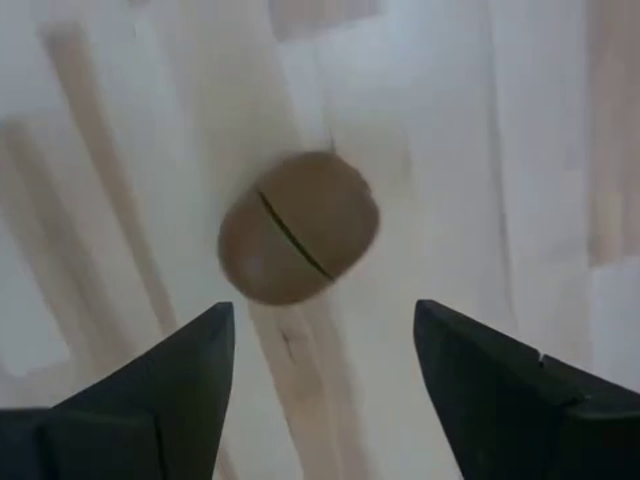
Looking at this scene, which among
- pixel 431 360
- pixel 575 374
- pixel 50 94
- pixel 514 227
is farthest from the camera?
pixel 514 227

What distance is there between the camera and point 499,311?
23.8 centimetres

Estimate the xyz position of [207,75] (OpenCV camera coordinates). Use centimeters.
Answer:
(-4.6, -6.7, 17.3)

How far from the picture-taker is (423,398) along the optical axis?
246 millimetres

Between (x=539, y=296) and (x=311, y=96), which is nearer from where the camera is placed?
(x=311, y=96)

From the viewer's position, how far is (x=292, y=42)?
0.578ft

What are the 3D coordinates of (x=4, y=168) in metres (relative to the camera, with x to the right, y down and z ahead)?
(-0.129, -0.029, 0.167)

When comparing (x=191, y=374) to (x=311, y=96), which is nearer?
(x=191, y=374)

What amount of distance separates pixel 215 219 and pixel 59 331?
0.299ft

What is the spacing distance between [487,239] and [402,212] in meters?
0.048

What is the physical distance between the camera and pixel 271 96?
7.11 inches

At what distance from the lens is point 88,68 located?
16.3 cm

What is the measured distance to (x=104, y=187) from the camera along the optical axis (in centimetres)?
17.7

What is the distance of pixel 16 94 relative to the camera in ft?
0.525

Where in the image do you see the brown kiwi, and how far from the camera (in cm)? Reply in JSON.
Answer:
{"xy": [299, 227], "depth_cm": 15.3}

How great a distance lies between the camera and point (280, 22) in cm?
17.3

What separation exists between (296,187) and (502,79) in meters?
0.112

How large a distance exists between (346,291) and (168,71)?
127 millimetres
